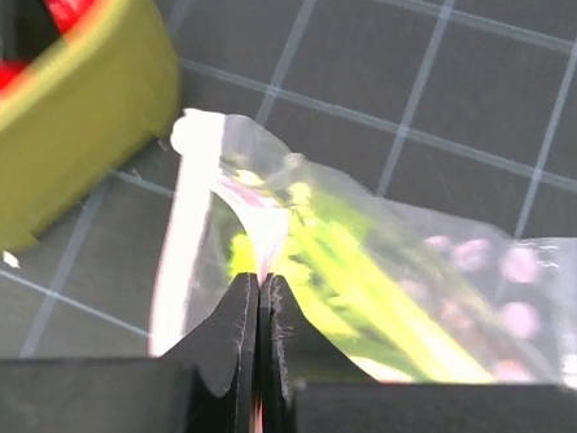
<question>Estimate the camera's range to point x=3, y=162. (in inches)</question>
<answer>10.7 inches</answer>
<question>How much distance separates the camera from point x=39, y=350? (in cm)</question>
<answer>38.4 centimetres</answer>
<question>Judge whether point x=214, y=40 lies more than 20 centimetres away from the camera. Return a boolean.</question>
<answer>true</answer>
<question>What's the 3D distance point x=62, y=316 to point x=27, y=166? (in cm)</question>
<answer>14.5 centimetres</answer>
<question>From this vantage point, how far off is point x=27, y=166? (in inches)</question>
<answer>11.6 inches</answer>
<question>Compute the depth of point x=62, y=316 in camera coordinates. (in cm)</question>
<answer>38.8 centimetres</answer>
